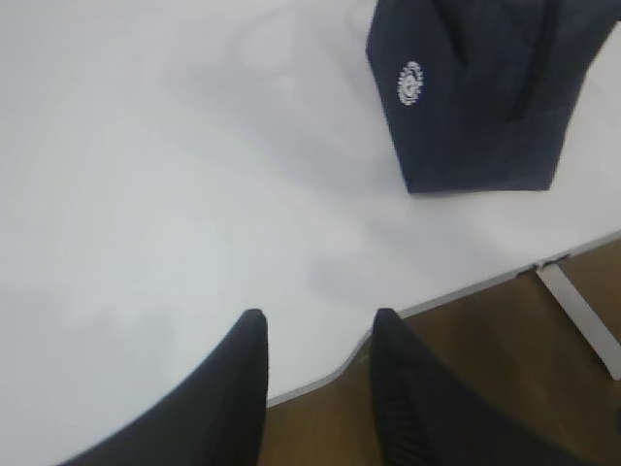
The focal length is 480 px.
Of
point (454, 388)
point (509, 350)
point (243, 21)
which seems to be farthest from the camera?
point (243, 21)

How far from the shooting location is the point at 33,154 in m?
0.394

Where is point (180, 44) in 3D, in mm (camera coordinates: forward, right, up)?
(488, -132, 176)

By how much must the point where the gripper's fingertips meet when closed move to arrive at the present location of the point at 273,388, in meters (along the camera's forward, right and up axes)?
(0.167, -0.025, -0.071)

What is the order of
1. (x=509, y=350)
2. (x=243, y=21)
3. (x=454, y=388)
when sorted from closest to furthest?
(x=454, y=388) → (x=509, y=350) → (x=243, y=21)

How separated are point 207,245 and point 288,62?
0.730 feet

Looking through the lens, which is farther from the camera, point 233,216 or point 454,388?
point 233,216

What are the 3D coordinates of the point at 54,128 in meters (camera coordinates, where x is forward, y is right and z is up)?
(0.412, -0.219, 0.076)

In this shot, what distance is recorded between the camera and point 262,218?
14.25 inches

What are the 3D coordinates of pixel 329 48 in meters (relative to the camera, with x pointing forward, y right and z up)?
(0.490, 0.019, 0.173)

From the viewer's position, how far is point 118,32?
0.496m

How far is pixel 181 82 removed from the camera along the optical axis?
45.4 centimetres

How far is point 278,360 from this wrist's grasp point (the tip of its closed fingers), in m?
0.188

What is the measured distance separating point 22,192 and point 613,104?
0.518 metres

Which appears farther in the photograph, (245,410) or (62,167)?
(62,167)

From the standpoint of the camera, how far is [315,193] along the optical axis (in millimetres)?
378

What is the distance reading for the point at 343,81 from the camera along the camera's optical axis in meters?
0.460

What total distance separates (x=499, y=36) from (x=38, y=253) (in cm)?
33.6

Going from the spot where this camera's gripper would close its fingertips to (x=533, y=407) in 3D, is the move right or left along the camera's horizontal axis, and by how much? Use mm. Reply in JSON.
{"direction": "right", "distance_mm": 130}

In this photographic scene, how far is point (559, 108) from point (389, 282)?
165mm

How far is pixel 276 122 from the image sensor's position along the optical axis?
424mm

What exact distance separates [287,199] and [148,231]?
0.106m

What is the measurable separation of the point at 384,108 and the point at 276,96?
3.97 inches

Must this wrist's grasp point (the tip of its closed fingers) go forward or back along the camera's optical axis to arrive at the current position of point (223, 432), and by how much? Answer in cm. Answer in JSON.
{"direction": "back", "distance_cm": 4.7}

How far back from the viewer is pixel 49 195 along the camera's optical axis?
0.370 m

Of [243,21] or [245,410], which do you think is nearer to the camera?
[245,410]

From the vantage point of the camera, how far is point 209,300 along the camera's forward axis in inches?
12.64
